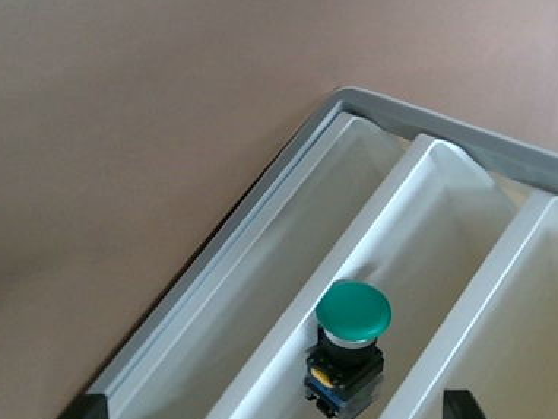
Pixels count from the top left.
Prompt: What's the depth of the point at 533,164 in this frame?
Response: about 0.276 m

Prompt: Please identify which of the point at 330,85 and the point at 523,43 is nearest the camera.
Response: the point at 330,85

Prompt: What's the camera's distance to the point at 3,269?
Response: about 0.268 m

Prompt: Estimate the distance that separates the point at 50,199 and the point at 373,76.
Response: about 0.228 m

